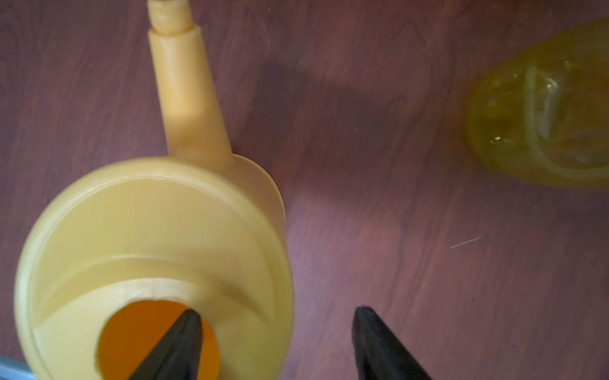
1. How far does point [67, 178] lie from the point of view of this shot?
7.6 inches
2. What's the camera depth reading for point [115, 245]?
3.2 inches
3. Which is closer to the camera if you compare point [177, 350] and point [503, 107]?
point [177, 350]
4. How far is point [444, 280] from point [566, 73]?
5.9 inches
